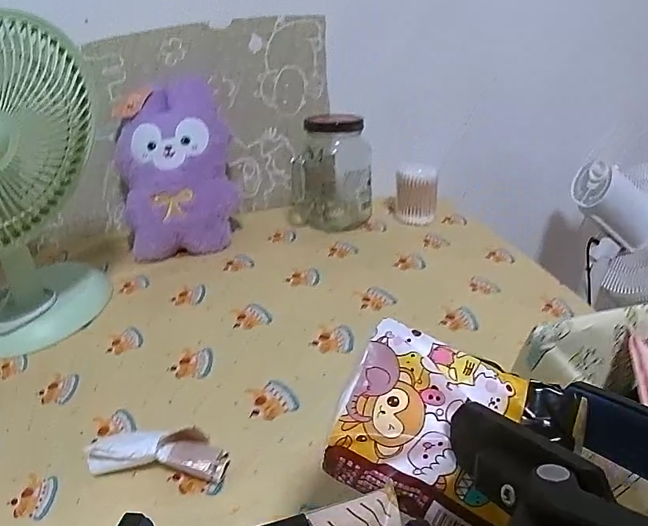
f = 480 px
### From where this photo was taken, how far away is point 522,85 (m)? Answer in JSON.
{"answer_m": 0.748}

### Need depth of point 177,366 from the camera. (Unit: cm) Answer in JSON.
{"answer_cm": 37.5}

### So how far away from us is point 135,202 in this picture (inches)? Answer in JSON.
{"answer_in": 21.3}

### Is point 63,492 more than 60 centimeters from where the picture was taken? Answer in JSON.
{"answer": false}

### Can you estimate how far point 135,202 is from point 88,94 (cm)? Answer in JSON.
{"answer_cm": 18.6}

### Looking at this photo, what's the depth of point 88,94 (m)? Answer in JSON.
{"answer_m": 0.375}

